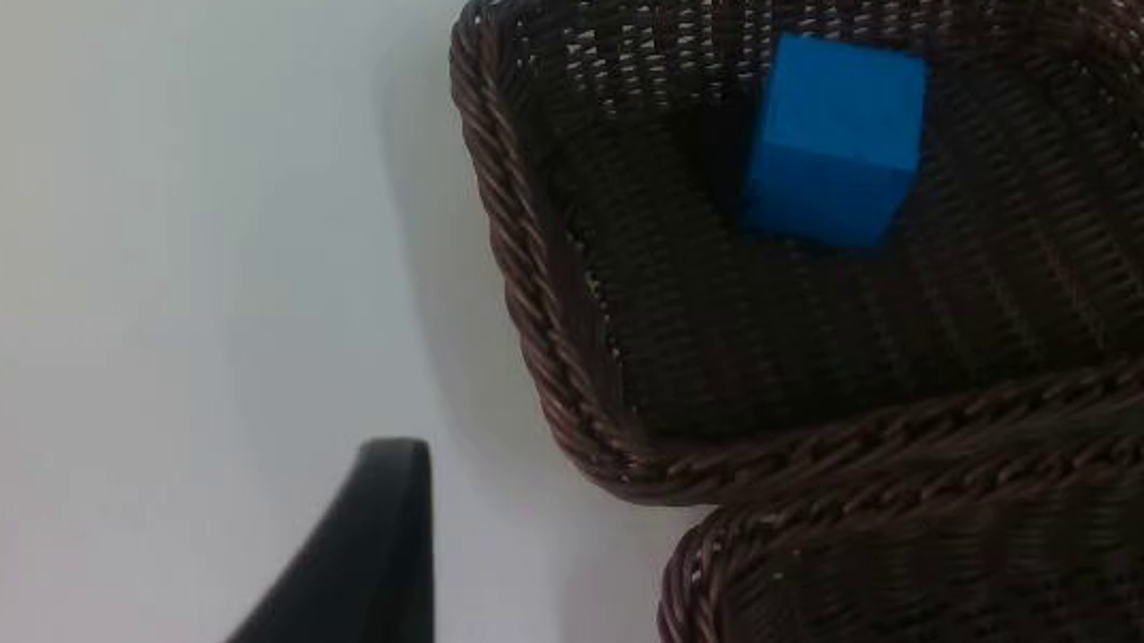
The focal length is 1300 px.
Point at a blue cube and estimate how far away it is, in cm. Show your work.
Pixel: (838, 133)
Opposite edges: (818, 240), (856, 48)
Size in pixels = √((856 - 818)² + (240 - 48)²) = 196 px
Real size ≈ 6.8 cm
Distance = focal length × real size / size in pixels = 1300 × 6.8 / 196 = 45.1 cm
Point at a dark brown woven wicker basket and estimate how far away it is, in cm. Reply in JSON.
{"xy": [714, 363], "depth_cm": 44.0}
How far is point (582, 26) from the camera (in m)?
0.46
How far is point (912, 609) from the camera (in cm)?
40.1
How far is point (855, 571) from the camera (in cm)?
38.7
